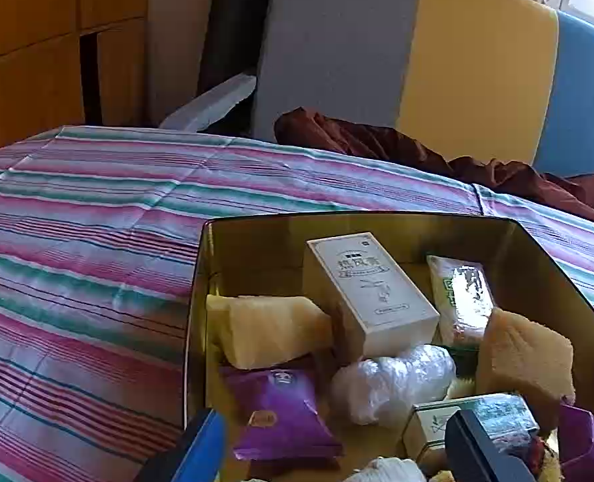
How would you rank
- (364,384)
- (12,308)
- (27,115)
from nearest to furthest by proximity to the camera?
1. (364,384)
2. (12,308)
3. (27,115)

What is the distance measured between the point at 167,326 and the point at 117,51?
3.693 feet

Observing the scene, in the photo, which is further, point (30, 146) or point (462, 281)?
point (30, 146)

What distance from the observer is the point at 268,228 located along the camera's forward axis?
31.5 centimetres

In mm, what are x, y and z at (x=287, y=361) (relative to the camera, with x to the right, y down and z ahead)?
(-6, 68, 224)

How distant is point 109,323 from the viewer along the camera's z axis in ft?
0.92

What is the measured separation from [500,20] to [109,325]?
3.460ft

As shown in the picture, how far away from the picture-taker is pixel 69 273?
0.33m

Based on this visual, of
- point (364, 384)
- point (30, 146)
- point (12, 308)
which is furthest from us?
point (30, 146)

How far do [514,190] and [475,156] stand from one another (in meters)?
0.48

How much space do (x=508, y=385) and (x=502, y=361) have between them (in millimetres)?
15

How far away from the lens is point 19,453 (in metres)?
0.18

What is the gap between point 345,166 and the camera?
51.9cm

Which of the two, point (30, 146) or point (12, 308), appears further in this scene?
point (30, 146)

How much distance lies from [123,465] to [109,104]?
116.3cm

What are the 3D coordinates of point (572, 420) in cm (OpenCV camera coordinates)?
(15.6, 9.7, 17.7)

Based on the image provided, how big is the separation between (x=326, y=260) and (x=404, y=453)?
5.14 inches

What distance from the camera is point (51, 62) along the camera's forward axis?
84.0cm

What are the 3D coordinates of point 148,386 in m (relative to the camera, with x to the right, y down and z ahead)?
(-0.096, 0.089, 0.237)

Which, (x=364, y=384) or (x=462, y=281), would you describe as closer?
(x=364, y=384)

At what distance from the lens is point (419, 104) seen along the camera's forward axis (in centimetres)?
95.0

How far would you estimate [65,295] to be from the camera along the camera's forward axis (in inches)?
11.94

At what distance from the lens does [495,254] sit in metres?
0.35
